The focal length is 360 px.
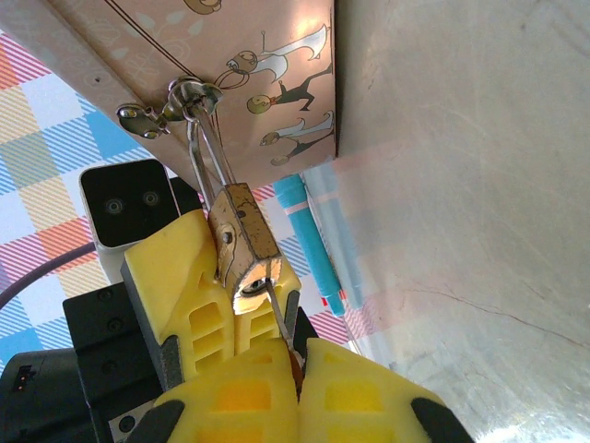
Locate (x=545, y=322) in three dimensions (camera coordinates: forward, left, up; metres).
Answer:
(0.079, -0.056, -0.022)

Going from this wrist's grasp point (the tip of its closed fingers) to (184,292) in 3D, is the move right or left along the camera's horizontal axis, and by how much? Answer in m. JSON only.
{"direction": "left", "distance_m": 0.033}

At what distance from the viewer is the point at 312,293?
0.752m

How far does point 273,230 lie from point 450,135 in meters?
0.639

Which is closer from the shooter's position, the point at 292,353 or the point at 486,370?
the point at 292,353

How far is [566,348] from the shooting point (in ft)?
0.246

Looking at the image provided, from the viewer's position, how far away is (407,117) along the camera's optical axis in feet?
0.367

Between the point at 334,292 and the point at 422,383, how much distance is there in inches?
12.15

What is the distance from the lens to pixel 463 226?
10.1 cm

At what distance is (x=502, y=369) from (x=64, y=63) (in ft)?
0.509

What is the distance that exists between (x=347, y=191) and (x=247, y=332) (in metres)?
0.144

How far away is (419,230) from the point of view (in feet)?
0.443

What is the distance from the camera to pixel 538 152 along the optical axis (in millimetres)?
64

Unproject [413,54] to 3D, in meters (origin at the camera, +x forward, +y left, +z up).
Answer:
(0.095, -0.033, 0.045)

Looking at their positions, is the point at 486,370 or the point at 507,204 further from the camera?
the point at 486,370

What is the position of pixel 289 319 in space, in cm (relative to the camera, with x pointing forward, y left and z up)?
(13.5, 0.1, -3.6)

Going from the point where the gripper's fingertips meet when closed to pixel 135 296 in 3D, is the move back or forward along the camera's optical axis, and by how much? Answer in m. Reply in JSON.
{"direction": "forward", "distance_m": 0.031}

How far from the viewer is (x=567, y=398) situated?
81mm

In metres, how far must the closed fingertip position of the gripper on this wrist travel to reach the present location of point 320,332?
0.708

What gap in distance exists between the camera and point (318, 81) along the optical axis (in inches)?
6.06

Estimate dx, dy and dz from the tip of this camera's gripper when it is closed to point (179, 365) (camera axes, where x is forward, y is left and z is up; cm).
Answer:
(2.2, 3.7, -1.0)

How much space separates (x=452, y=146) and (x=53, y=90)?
780mm

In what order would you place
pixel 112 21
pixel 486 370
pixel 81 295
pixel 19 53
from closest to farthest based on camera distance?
pixel 112 21 < pixel 486 370 < pixel 81 295 < pixel 19 53

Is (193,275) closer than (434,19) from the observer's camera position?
No

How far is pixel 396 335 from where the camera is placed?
0.247 m

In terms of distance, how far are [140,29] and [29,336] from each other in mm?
845

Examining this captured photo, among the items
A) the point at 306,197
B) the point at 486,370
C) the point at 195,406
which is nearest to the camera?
the point at 195,406
